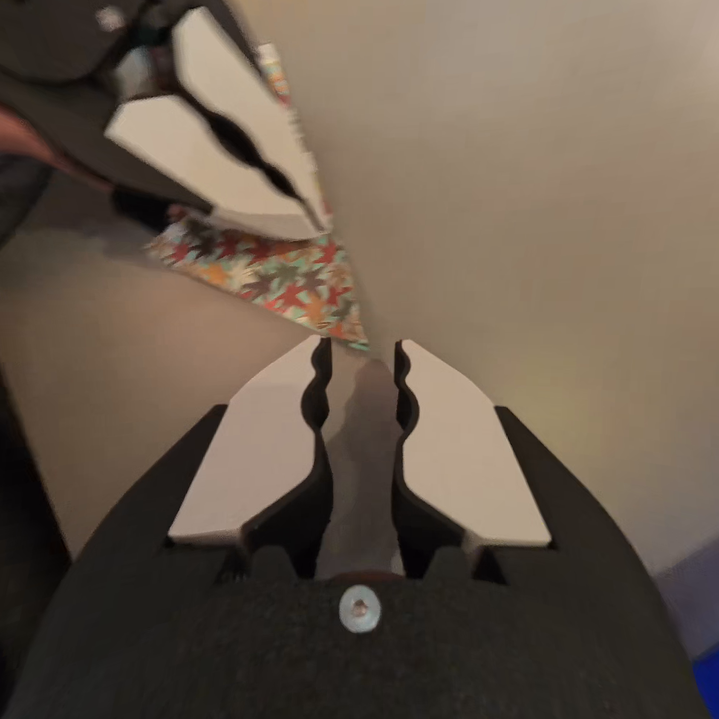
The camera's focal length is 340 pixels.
Find out if the point at (x=104, y=119) is farther than 6.7 centimetres from the camera
Yep
The point at (x=263, y=412) nearer to the lens than the point at (x=622, y=603)?
Nope
Report the point-to-point distance between the point at (x=662, y=206) and the point at (x=622, y=603). I need it in cm. No need to be exact.
20 centimetres
From where the camera stands, is the point at (x=534, y=460) or the point at (x=662, y=206) closer?
The point at (x=534, y=460)
